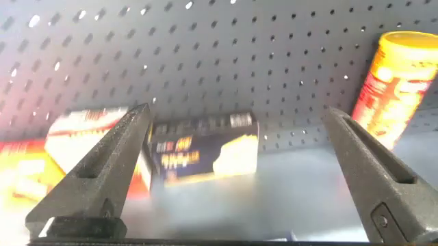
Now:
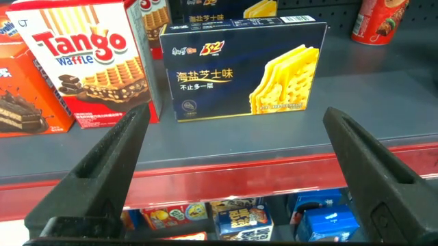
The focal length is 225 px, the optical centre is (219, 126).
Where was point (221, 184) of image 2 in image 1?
out of view
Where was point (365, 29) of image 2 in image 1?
hidden
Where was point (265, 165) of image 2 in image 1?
out of view
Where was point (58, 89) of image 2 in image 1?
out of view
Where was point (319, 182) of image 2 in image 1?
out of view
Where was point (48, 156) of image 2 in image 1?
out of view
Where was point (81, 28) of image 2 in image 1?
out of view
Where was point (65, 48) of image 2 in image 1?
out of view
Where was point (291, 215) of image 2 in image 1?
out of view
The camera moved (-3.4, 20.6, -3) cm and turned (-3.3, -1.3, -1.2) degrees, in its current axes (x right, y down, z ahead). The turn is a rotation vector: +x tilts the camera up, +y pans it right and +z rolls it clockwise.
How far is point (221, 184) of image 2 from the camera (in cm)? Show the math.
In image 1: out of view, so can't triangulate
Depth by eye ≈ 21.6 cm
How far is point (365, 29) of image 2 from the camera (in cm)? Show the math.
In image 1: hidden, so can't triangulate
Depth by eye ≈ 37.7 cm
